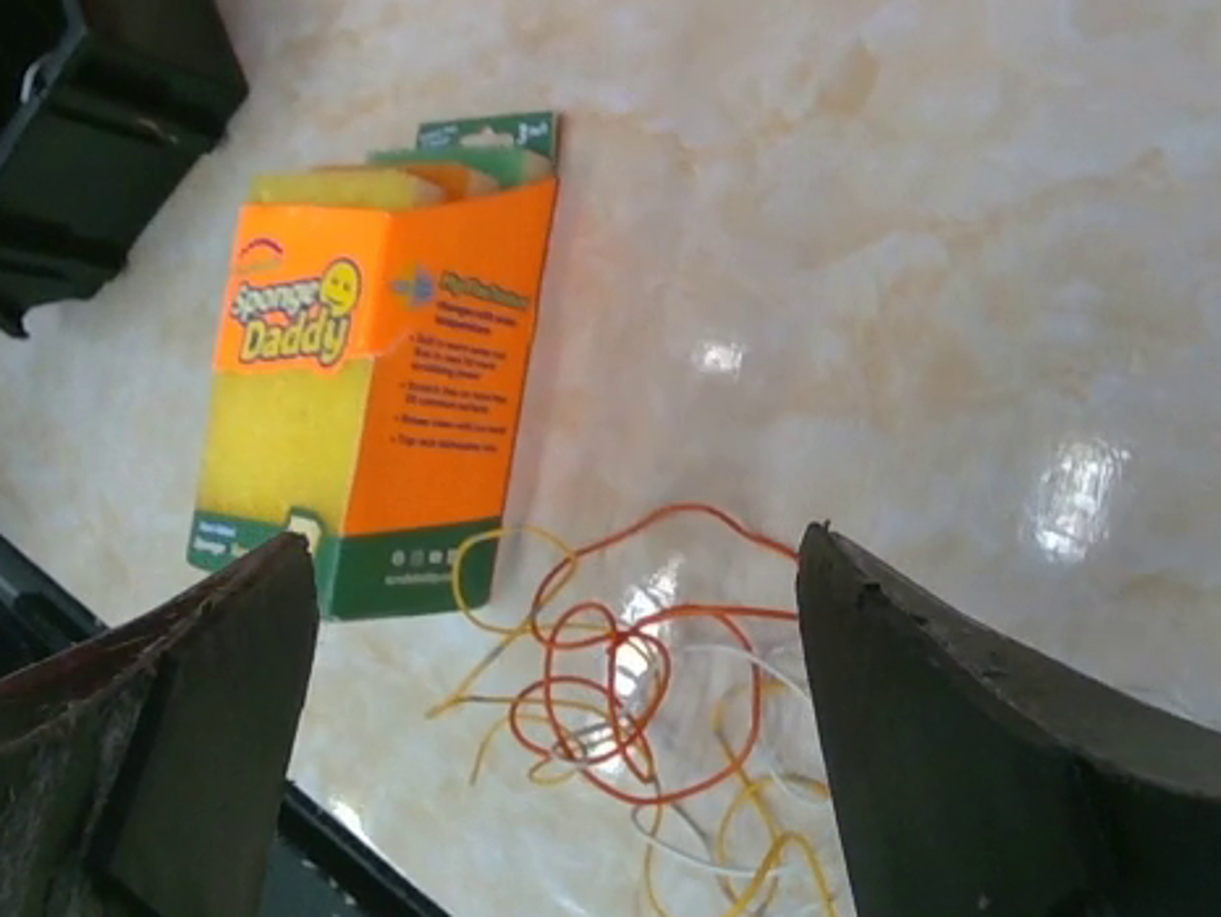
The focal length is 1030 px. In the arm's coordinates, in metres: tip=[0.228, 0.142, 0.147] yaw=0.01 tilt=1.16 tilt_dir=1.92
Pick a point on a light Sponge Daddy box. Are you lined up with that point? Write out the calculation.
Light Sponge Daddy box: at (386, 394)
Going straight down, the gripper lands at: (885, 575)
Error right in the image ≈ -0.115 m
Error up in the image ≈ 0.048 m
Image right, in the arm's axes = (cos(yaw), sin(yaw)) = (cos(0.01), sin(0.01)) = (1.000, 0.010)
Image up, in the arm's axes = (-sin(yaw), cos(yaw)) = (-0.010, 1.000)
Move = error right × image right + error up × image up = -0.115 × (1.000, 0.010) + 0.048 × (-0.010, 1.000) = (-0.115, 0.047) m
Target = tip + move = (0.228, 0.142) + (-0.115, 0.047) = (0.113, 0.189) m
Distance to move = √((-0.115)² + 0.047²) = 0.124 m
Lined up (within 0.02 m)? 0.124 ≥ 0.02, so no
